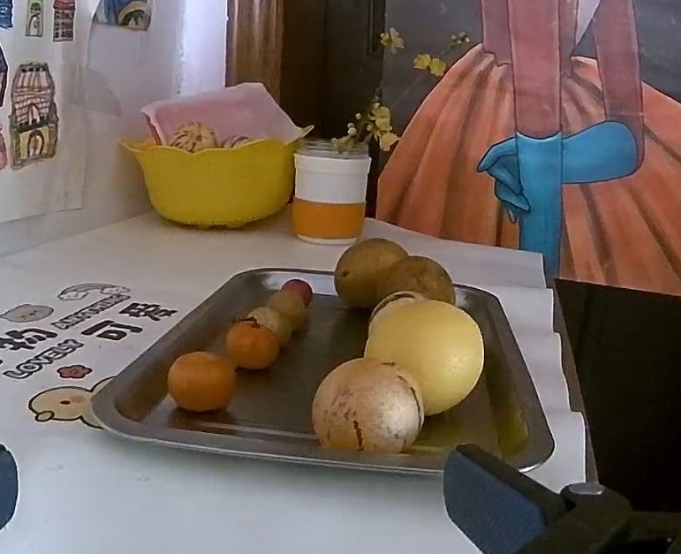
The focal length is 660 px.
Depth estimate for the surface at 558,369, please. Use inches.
~16.2 in
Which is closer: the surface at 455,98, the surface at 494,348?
The surface at 494,348
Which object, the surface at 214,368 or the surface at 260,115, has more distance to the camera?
The surface at 260,115
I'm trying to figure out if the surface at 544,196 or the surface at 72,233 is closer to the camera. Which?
The surface at 72,233
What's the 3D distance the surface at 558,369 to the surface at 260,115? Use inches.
~19.5 in
